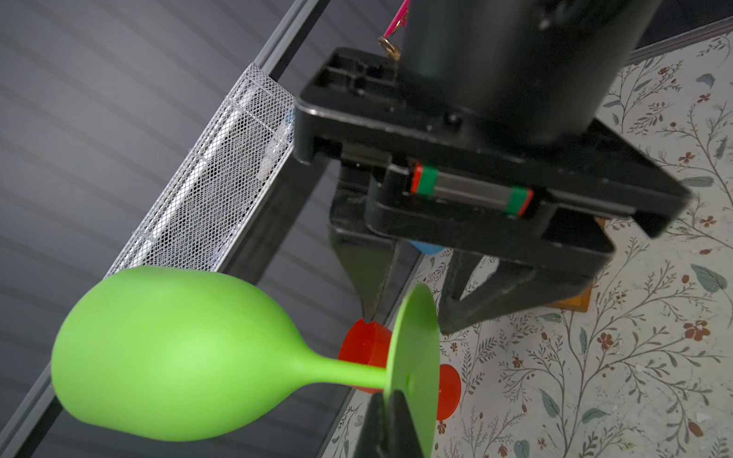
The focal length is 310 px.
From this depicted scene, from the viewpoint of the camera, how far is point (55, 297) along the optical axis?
0.499 metres

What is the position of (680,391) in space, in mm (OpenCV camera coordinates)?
(279, 135, 259)

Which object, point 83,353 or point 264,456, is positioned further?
point 264,456

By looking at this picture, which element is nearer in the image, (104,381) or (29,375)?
(104,381)

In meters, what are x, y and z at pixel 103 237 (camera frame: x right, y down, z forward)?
(-0.403, 0.013, 0.512)

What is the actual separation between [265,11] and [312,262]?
1.418 feet

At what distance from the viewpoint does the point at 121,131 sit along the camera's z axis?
1.664 ft

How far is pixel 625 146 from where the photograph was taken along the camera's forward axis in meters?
0.094

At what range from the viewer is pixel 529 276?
0.303ft

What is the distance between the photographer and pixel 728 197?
296mm

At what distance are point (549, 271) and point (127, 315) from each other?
0.549ft

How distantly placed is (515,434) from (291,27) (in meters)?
0.669

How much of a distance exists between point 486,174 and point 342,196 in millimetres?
42

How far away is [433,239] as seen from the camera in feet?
0.272

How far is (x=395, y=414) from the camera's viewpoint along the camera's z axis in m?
0.081

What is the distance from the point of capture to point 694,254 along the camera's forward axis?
29.6 centimetres

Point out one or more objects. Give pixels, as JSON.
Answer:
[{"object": "green wine glass", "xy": [170, 353]}]
